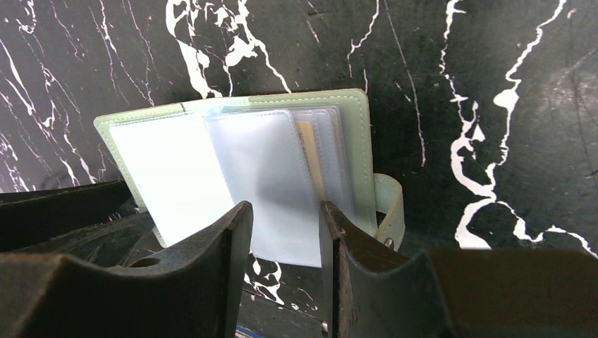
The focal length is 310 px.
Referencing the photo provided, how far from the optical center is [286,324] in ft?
0.838

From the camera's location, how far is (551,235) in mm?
122

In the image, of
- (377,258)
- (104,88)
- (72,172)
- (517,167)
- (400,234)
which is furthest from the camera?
(72,172)

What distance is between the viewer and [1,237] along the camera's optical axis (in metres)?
0.181

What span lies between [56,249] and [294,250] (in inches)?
5.07

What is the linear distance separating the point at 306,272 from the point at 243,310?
11.1 centimetres

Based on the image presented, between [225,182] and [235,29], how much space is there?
7.8 cm

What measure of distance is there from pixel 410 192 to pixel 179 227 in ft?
0.486

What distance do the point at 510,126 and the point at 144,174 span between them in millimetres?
187

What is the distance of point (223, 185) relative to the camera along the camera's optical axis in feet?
0.558

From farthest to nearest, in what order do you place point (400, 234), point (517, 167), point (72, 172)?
1. point (72, 172)
2. point (400, 234)
3. point (517, 167)

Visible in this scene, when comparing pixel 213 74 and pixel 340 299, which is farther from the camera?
pixel 213 74

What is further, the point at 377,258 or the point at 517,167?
the point at 517,167

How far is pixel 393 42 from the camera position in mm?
113

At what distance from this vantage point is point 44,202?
19.1 centimetres

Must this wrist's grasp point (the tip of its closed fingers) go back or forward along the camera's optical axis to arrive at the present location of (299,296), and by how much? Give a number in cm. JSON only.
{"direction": "forward", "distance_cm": 7.5}

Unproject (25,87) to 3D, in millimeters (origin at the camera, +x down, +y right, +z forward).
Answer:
(-70, -225, 249)

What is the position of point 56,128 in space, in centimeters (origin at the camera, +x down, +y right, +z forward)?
(-3.8, -21.0, 26.1)

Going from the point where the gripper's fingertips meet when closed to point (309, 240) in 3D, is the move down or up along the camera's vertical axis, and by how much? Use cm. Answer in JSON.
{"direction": "down", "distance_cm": 2.0}

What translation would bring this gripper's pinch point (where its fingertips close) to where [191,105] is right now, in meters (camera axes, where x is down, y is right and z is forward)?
(-0.052, -0.047, 0.006)

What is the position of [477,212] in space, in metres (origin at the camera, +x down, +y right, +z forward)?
(0.017, 0.077, 0.131)

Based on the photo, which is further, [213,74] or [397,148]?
[213,74]

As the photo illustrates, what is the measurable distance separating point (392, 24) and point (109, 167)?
0.245 m

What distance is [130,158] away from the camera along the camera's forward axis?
0.181 m

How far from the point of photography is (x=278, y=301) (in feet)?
0.792

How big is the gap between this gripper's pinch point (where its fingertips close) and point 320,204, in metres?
0.020

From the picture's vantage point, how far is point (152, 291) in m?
0.048
